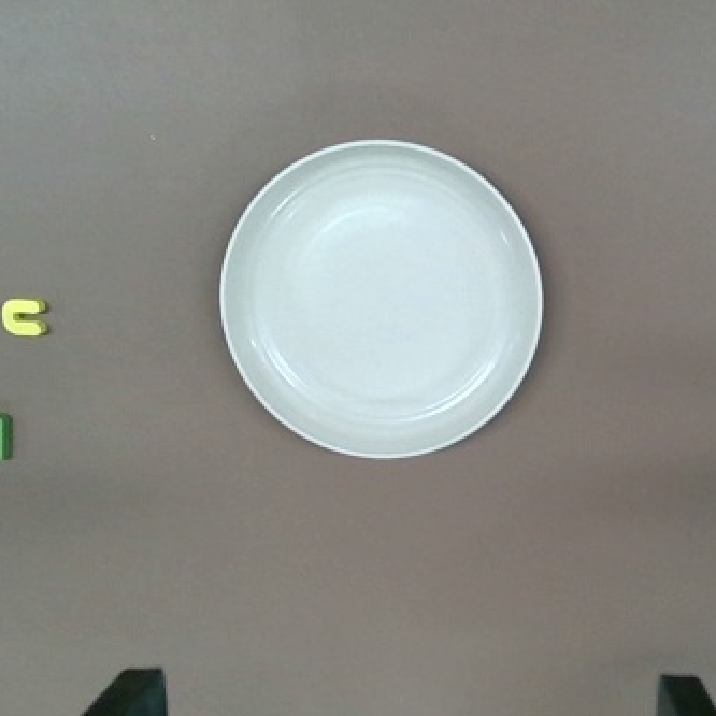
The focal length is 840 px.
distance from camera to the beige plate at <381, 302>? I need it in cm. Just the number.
53.4
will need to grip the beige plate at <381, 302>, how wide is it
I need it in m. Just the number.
0.200
